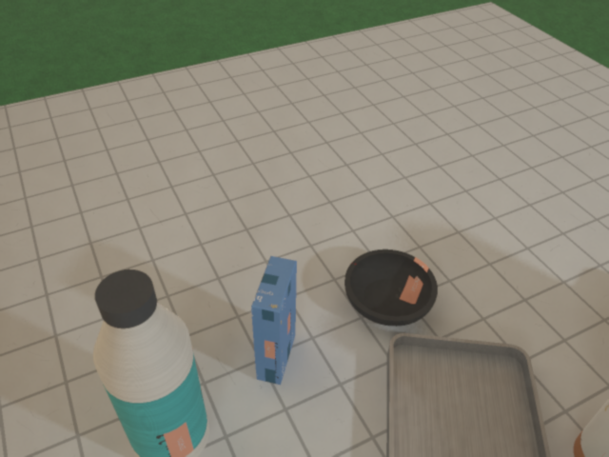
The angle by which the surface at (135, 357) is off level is 66 deg.
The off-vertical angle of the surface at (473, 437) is 90 deg.
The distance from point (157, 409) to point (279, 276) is 12 cm.
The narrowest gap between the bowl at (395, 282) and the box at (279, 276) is 5 cm.
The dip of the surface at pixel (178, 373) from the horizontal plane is 89 deg.
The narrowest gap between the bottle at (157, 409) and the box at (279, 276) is 5 cm.
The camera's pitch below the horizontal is 45 deg.
